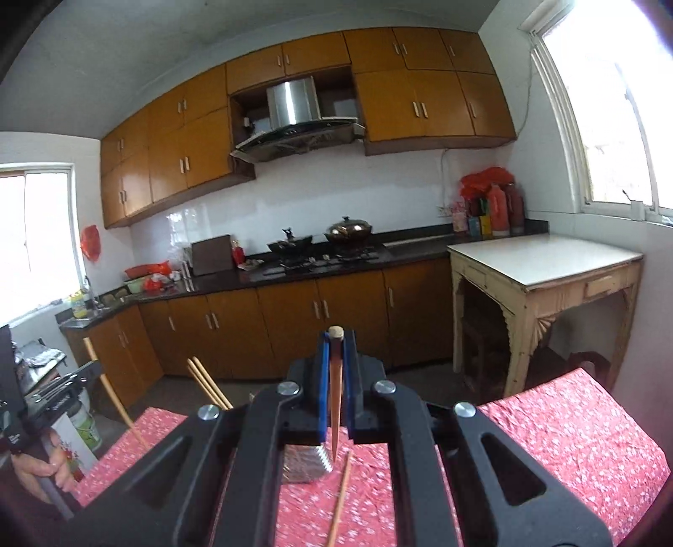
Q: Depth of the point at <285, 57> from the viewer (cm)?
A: 130.5 cm from the camera.
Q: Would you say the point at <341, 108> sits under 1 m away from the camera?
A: No
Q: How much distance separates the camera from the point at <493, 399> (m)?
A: It's about 1.056 m away.
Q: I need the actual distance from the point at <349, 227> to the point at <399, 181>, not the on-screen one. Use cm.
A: About 62.1 cm apart.
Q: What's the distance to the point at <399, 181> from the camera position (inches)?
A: Close to 71.2 in.
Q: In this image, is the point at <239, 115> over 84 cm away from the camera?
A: Yes
